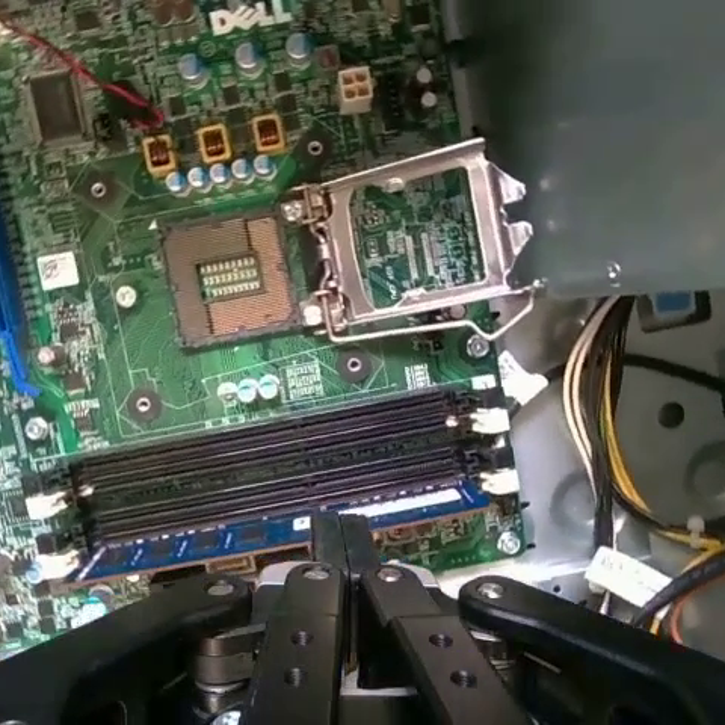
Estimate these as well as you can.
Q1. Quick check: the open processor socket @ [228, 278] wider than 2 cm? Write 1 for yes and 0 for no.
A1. 1

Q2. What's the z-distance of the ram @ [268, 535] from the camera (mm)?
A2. 192 mm

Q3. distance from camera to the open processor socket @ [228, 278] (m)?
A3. 0.204 m

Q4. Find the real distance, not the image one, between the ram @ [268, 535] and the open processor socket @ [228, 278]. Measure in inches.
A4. 3.4 in

